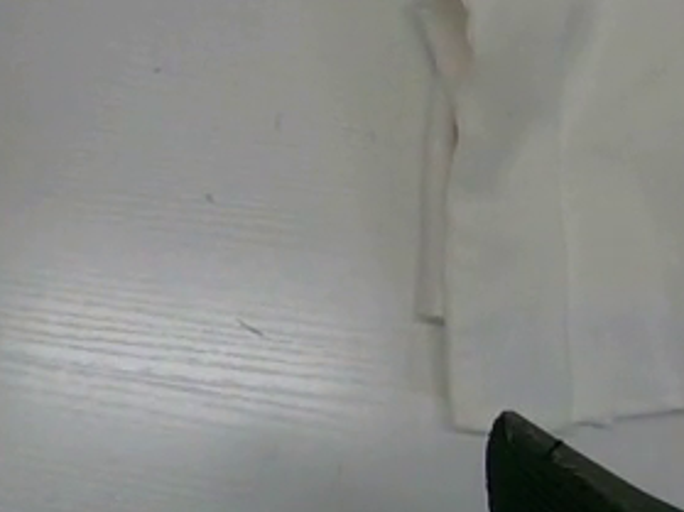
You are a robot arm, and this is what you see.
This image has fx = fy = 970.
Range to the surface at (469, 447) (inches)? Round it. 16 inches.
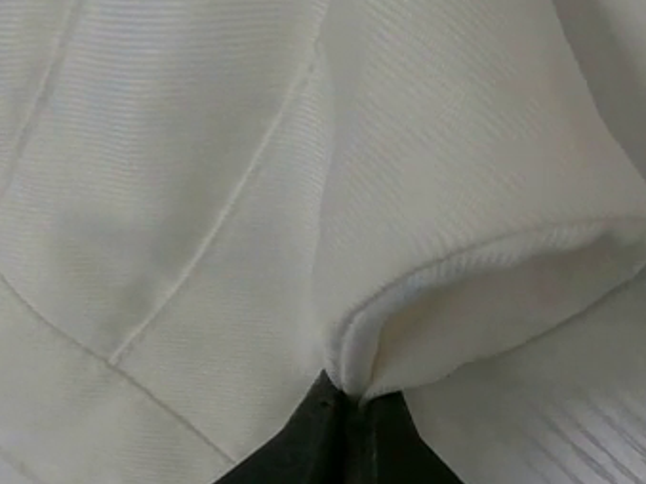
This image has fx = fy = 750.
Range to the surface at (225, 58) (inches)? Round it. 6 inches.
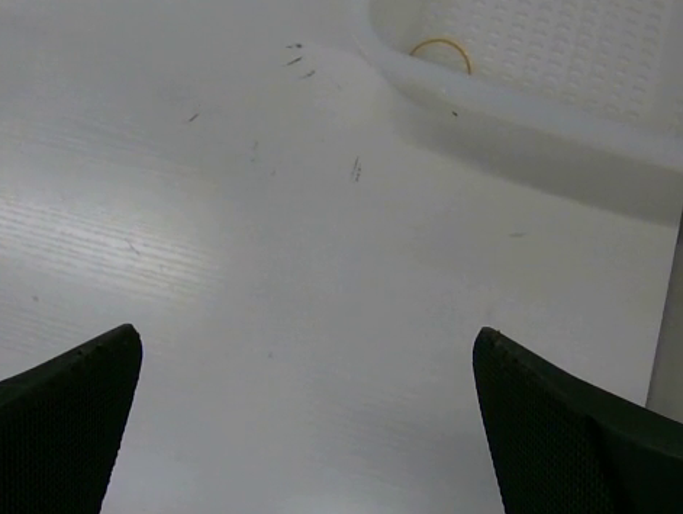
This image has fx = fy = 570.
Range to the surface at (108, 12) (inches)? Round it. 15 inches.
